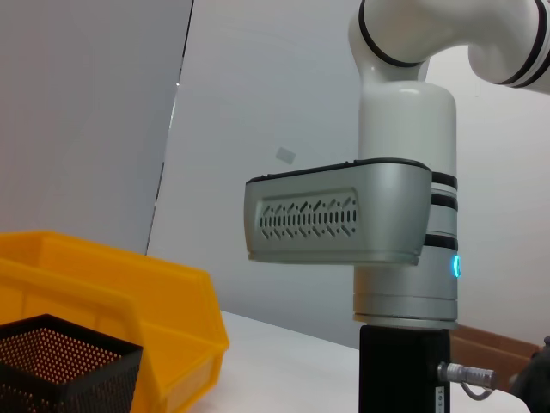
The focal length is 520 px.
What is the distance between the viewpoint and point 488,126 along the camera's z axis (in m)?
2.820

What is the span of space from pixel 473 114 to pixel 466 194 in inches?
16.73

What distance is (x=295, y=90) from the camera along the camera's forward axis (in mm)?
866

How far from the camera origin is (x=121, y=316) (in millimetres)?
364

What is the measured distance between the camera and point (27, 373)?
0.245 meters

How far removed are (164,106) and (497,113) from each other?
2.430m

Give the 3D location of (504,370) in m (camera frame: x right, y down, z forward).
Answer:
(1.330, 0.916, 2.998)

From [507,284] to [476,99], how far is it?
3.360 ft

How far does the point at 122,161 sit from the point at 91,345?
1.568 feet

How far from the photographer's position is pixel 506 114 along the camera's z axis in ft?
9.217

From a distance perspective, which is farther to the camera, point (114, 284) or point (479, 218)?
point (479, 218)

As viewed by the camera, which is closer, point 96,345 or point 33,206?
point 96,345

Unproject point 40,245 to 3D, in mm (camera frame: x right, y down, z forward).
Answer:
(-227, 36, 525)

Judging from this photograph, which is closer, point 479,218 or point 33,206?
point 33,206

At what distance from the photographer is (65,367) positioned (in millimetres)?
318

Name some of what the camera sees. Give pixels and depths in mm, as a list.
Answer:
- trash can (112, 292): 367 mm

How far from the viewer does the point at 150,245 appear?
88.7 centimetres

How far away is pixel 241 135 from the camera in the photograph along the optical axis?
0.873 m
